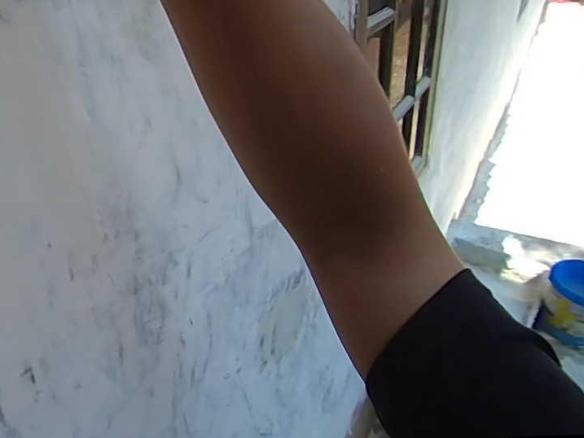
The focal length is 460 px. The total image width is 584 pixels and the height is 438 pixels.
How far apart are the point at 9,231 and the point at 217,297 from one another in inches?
10.83

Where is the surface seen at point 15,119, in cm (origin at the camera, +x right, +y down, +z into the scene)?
(-16.4, -5.9, 26.5)

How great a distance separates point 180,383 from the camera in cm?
49.5

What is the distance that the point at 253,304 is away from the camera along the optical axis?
0.611 m

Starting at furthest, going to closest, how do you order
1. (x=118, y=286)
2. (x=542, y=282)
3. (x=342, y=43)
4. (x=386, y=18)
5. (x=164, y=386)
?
(x=542, y=282) → (x=386, y=18) → (x=164, y=386) → (x=118, y=286) → (x=342, y=43)

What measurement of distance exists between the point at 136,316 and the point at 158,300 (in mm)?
27

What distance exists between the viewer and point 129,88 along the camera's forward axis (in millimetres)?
338

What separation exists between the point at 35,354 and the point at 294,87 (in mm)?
263

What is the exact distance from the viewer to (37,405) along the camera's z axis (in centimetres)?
32.8

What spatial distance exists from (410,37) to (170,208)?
2.805ft

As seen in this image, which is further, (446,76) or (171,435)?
(446,76)

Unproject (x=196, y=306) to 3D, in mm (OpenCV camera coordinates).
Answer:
(-102, 93, 489)

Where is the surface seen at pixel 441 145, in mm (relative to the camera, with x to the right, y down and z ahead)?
(528, -262, 1688)

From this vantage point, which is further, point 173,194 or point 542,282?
point 542,282

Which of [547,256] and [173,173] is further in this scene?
[547,256]

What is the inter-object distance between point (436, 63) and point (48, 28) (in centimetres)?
117.4

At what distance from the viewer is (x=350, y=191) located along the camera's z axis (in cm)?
22.9

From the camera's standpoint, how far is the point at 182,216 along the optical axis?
0.430 meters

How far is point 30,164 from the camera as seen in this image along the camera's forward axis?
280 mm

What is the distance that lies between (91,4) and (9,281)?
18.5cm

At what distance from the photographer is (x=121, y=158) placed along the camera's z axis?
0.345 m

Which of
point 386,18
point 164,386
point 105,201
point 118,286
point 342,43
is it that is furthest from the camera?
point 386,18

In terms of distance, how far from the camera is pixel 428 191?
5.541 feet
